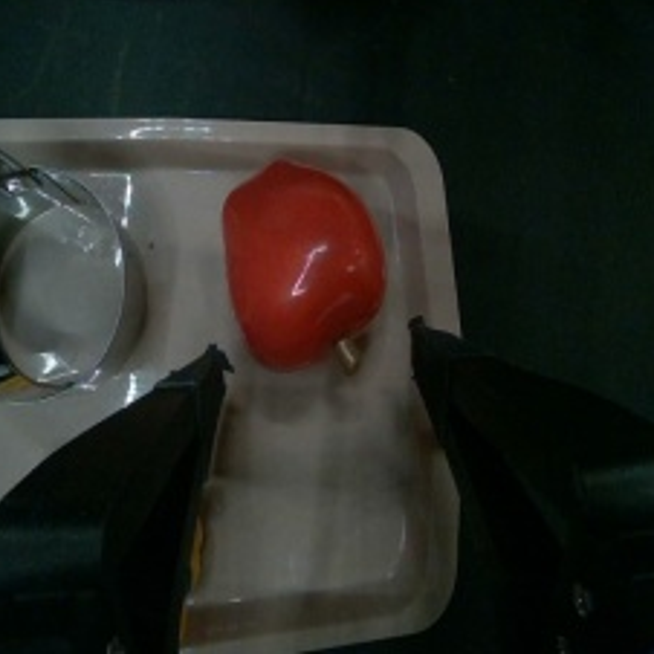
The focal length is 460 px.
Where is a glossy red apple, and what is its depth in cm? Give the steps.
Position in the image: (305, 264)
Edges: (232, 293), (372, 224)
Span in the image = sqrt((372 - 232)^2 + (293 - 224)^2) = 156 px
Physical span: about 4.7 cm
Distance from the camera = focal length * physical span / span in the image = 460 * 4.7 / 156 = 13.9 cm
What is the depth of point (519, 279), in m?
0.205
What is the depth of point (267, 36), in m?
0.194
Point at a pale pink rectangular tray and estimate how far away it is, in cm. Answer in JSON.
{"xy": [418, 536], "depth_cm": 18.1}
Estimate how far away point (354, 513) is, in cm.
18.5
